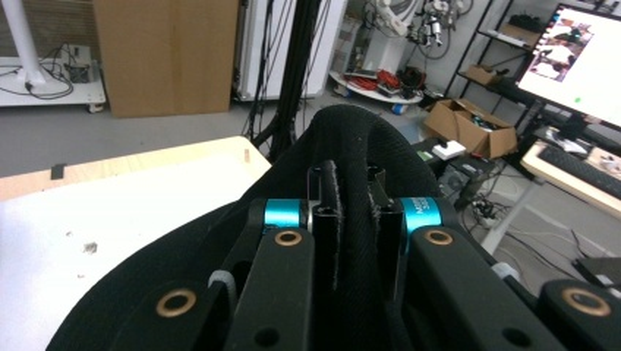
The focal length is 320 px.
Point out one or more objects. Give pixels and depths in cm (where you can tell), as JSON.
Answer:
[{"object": "monitor", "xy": [586, 60], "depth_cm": 124.9}, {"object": "hat", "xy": [344, 139]}]

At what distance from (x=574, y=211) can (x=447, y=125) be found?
38.71 inches

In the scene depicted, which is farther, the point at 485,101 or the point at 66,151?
the point at 485,101

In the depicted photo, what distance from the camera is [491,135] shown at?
88.62 inches

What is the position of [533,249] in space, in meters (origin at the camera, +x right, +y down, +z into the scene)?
(1.277, 0.426, 1.806)

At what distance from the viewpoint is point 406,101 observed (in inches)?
113.22

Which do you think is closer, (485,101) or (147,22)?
(147,22)

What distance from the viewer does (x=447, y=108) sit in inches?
97.73

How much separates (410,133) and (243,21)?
5.045 ft

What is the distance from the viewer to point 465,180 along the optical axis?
1.65 m

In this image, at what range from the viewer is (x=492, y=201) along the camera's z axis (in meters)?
2.11

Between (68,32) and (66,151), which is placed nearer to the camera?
(66,151)

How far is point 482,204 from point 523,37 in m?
1.42

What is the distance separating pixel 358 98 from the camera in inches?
117.88

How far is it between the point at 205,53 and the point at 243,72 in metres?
0.26

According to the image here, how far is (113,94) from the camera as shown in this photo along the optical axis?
6.145ft

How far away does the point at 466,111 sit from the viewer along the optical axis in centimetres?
256.8

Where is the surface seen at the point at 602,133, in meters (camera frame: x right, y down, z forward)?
(2.103, -0.297, 2.275)
